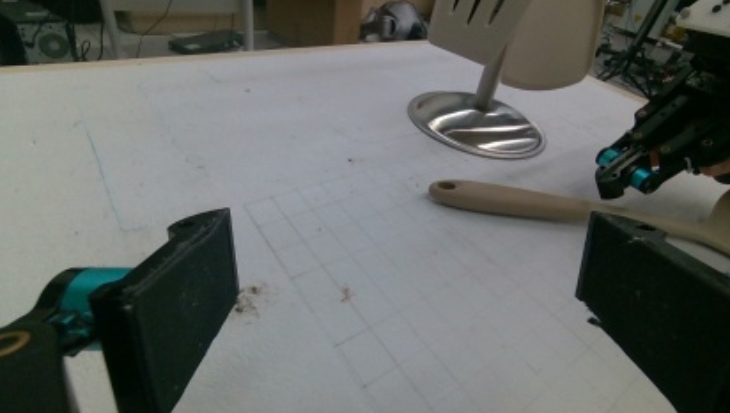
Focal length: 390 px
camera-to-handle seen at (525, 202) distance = 283 mm.
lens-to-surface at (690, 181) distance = 380 mm.
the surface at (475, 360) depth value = 191 mm.
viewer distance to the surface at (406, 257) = 241 mm.
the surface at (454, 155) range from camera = 351 mm.
